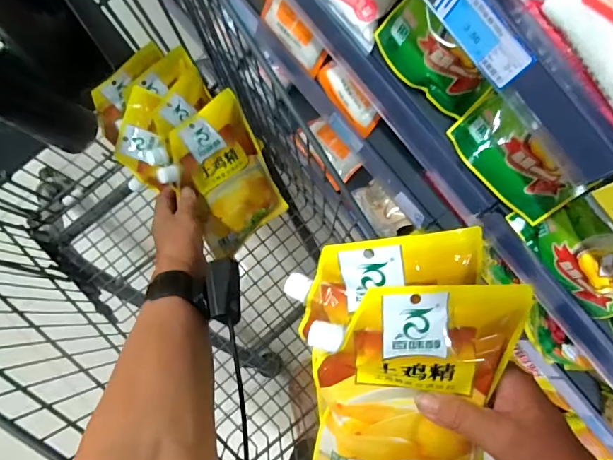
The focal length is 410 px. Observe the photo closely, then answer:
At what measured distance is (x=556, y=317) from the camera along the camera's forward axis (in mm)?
547

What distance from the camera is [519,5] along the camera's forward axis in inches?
11.35

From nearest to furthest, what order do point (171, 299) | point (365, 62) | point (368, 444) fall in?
point (368, 444)
point (171, 299)
point (365, 62)

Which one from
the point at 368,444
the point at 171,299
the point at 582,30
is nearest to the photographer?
the point at 582,30

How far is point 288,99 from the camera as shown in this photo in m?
0.938

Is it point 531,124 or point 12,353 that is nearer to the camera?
point 531,124

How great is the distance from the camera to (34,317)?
551 mm

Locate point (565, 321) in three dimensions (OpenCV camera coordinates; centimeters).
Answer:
(35.6, 12.5, 53.4)

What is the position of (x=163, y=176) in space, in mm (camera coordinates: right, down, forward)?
(-180, -67, 534)

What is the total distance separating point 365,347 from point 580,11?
0.266m

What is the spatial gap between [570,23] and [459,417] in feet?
0.928

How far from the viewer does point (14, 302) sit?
54.5 cm

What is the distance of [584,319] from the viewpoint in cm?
50.9

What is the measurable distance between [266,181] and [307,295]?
0.357 meters

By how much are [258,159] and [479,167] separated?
0.315 m

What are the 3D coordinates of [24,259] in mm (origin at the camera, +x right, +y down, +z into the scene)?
(-428, 47, 645)

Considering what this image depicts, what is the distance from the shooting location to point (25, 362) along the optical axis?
47.2 centimetres

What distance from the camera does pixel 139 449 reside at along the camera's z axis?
0.913 feet

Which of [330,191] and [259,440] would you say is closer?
[259,440]

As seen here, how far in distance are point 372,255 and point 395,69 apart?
31.1cm

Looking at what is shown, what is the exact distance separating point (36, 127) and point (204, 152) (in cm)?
20.0

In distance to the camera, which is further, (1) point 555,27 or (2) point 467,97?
(2) point 467,97

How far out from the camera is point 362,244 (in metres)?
0.292
